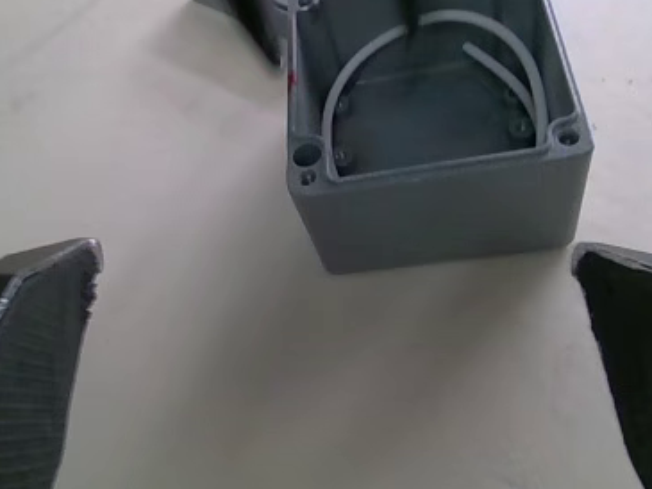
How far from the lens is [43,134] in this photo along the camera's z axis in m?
0.28

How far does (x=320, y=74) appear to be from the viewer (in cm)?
21.7

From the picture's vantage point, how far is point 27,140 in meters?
0.28

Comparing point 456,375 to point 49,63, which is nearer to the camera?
point 456,375

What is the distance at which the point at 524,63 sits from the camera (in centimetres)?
19.9

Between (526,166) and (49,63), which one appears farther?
(49,63)

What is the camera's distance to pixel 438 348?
19.2 centimetres

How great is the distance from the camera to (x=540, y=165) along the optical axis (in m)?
0.17

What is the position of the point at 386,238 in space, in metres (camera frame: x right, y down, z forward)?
(0.016, -0.002, 0.193)

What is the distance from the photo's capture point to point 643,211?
201 mm

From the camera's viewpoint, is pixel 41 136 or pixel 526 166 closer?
pixel 526 166

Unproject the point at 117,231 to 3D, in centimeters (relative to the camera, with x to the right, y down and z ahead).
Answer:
(-7.4, -0.5, 24.2)

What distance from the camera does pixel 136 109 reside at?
27.3 centimetres

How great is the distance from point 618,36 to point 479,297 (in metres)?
0.11

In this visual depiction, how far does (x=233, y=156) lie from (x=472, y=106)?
84 millimetres

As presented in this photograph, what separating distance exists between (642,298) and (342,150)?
14.1cm

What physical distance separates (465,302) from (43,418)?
0.454 ft

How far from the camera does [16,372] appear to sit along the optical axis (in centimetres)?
7.1

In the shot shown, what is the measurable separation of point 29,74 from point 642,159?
0.25 m

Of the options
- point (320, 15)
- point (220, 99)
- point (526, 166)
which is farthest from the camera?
point (220, 99)

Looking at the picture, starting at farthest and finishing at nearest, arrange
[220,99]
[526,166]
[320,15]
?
[220,99] > [320,15] > [526,166]

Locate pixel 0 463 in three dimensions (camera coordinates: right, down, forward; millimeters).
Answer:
(-32, 22, 67)

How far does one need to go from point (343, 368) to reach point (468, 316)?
0.04 meters
